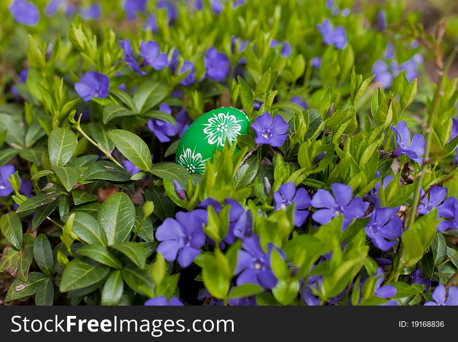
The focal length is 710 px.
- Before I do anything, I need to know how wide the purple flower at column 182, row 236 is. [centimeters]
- around 3.7 centimetres
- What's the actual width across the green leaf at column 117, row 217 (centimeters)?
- around 2.5 centimetres
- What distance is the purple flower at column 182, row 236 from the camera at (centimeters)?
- around 44.2 centimetres
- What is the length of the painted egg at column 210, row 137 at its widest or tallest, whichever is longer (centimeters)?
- around 5.8 centimetres
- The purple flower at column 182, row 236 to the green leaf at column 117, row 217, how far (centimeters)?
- around 5.8 centimetres
